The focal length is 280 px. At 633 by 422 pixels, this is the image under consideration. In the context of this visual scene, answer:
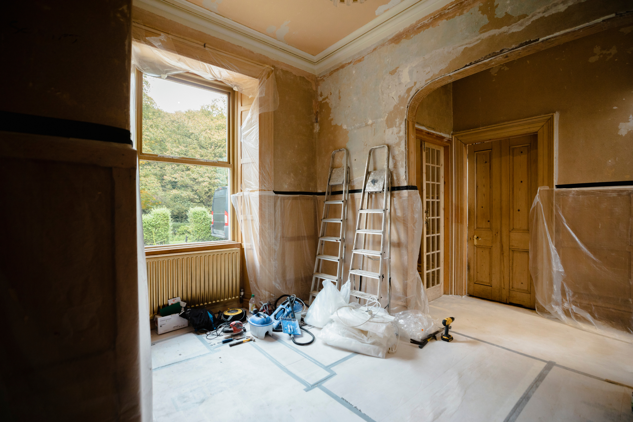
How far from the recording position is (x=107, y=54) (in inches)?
30.3

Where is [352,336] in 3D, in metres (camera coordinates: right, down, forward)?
(0.32, 1.11, 2.49)

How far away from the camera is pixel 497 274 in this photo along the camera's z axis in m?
3.82

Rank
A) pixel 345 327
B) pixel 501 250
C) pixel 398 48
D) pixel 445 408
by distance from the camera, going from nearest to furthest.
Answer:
pixel 445 408, pixel 345 327, pixel 398 48, pixel 501 250

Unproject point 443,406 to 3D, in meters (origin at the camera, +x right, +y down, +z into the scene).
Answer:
(0.80, 1.23, 1.78)

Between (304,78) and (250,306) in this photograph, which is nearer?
(250,306)

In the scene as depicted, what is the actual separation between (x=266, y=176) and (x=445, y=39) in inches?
91.6

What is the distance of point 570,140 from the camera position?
119 inches

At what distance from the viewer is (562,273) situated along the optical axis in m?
3.00

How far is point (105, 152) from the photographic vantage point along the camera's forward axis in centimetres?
75

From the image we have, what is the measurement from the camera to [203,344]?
2.64 meters

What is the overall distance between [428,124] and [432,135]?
186 millimetres

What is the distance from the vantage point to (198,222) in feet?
11.2

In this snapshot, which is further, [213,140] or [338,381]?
[213,140]

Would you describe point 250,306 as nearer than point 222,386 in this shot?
No

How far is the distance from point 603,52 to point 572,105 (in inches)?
20.4

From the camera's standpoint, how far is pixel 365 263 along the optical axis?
3.38m

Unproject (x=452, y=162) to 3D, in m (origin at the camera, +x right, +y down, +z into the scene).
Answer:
(1.98, -0.71, 4.11)

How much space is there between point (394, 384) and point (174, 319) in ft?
7.28

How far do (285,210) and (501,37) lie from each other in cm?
274

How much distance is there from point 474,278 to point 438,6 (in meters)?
3.39

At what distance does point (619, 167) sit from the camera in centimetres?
272

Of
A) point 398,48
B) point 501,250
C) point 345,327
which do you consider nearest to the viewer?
point 345,327
